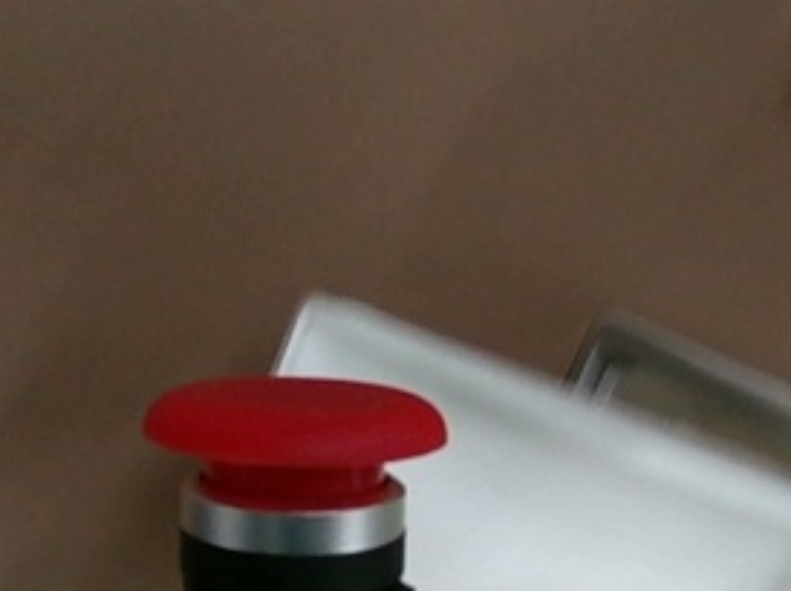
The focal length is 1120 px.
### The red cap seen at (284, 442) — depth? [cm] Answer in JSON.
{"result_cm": 13.2}

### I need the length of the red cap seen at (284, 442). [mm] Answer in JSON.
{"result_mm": 34}

